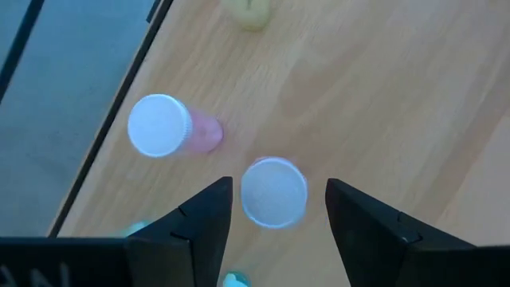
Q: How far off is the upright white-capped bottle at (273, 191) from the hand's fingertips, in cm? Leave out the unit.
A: 1.3
